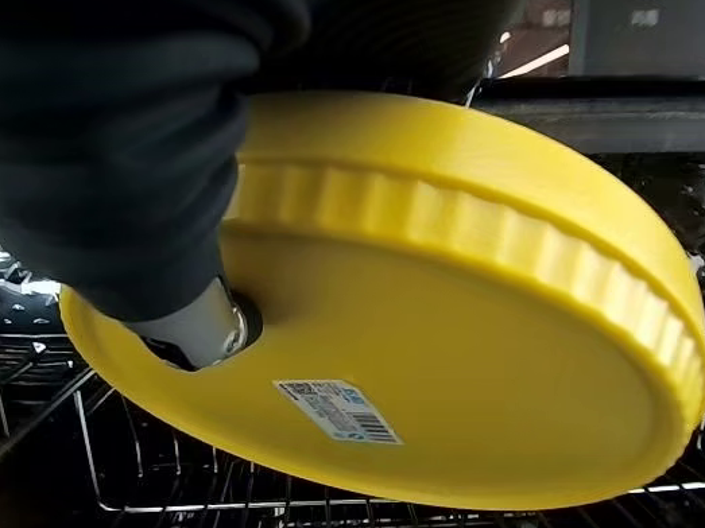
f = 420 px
* **the surface at [97, 178] depth (cm):** 5
* **the surface at [97, 178] ↔ the surface at [313, 453] distance (cm):** 20
* **the surface at [252, 252] compared to the surface at [182, 400], nearer:** surface at [252, 252]
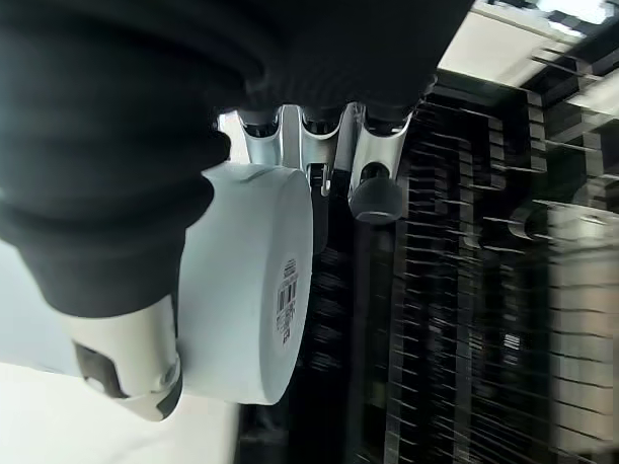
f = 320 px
* **the surface at [426, 71] depth (cm):** 8
* **the surface at [543, 424] ↔ the surface at [173, 358] distance (cm):** 45
* **the surface at [173, 358] compared to the surface at [529, 386], nearer:** surface at [173, 358]
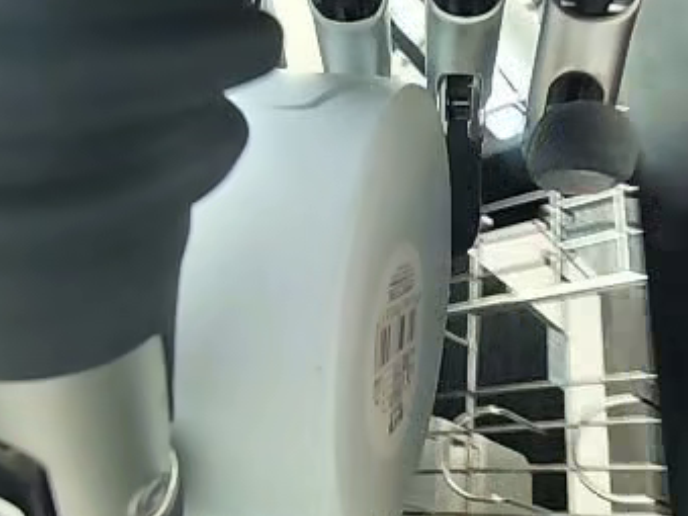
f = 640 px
* **the surface at [385, 15] depth (cm):** 13
* **the surface at [71, 359] ↔ the surface at [604, 104] distance (cm):** 10
* **the surface at [604, 104] compared to the surface at [468, 90], nearer:** surface at [604, 104]
